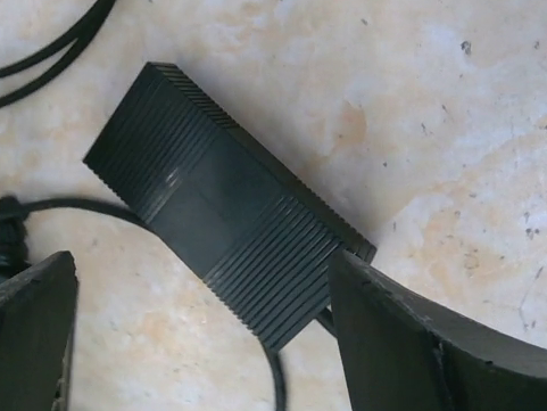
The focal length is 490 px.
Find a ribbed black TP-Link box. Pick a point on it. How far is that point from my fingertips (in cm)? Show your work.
Where the fingertips would meet: pixel (202, 259), depth ~ 14.9 cm
Ribbed black TP-Link box: pixel (226, 205), depth ~ 23.3 cm
Ahead = object depth - fingertip depth = 23.3 - 14.9 = 8.4 cm
Right of the fingertips ~ 0.9 cm
Down from the fingertips ~ -1.4 cm
Total distance = sqrt(ahead**2 + right**2 + down**2) = sqrt(8.4**2 + 0.9**2 + (-1.4)**2) = 8.6 cm
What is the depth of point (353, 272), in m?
0.125
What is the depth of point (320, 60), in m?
0.231
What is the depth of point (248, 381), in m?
0.273
